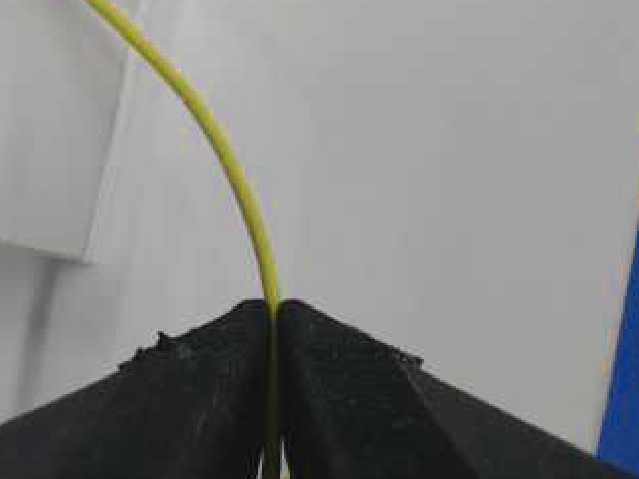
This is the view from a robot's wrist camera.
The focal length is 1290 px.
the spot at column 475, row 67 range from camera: 21.9 cm
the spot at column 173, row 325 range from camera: 21.1 cm
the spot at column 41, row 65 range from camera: 19.2 cm
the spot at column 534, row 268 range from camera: 21.8 cm
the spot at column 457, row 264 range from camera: 21.7 cm
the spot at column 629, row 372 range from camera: 22.6 cm
